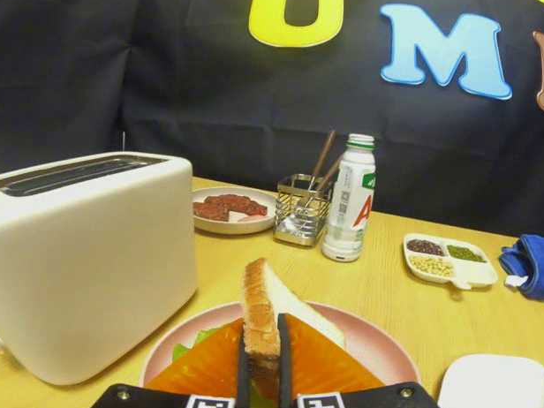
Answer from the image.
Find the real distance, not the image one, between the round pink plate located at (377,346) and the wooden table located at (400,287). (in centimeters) 15.0 centimeters
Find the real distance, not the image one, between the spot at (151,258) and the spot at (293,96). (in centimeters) 66.8 centimeters
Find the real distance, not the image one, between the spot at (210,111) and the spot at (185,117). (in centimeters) 10.0 centimeters
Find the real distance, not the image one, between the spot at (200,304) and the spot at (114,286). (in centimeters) 13.2 centimeters
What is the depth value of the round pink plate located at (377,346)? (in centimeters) 21.7 centimeters
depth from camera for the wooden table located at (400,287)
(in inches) 13.6 inches
